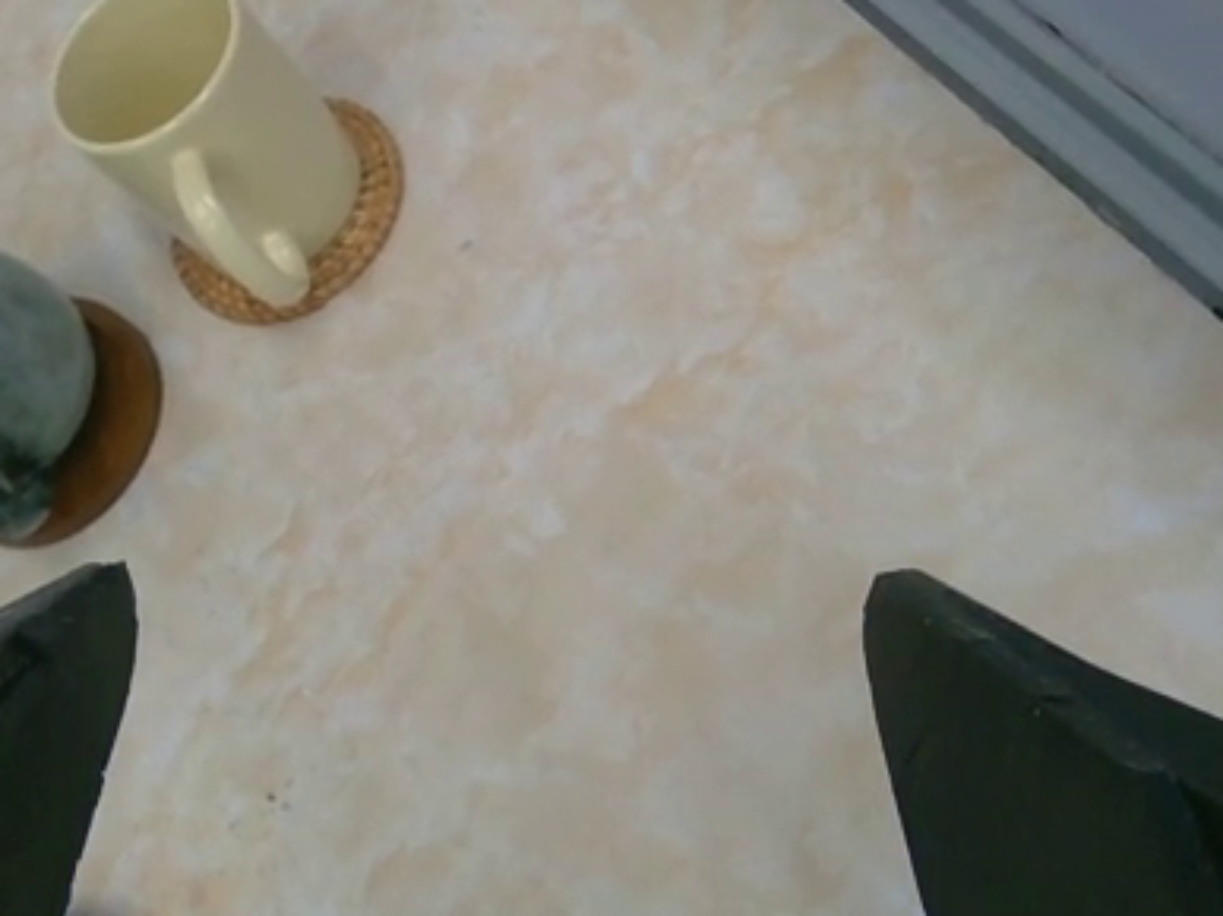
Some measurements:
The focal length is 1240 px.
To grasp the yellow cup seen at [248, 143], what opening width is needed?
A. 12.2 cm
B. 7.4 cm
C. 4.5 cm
B

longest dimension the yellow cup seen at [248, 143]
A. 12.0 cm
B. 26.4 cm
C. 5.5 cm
A

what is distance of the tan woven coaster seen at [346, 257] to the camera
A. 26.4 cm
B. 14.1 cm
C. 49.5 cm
C

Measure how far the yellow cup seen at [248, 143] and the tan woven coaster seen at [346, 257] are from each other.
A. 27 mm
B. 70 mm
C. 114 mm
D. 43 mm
B

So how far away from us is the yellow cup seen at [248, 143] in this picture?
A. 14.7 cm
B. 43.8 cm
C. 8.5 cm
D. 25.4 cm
B

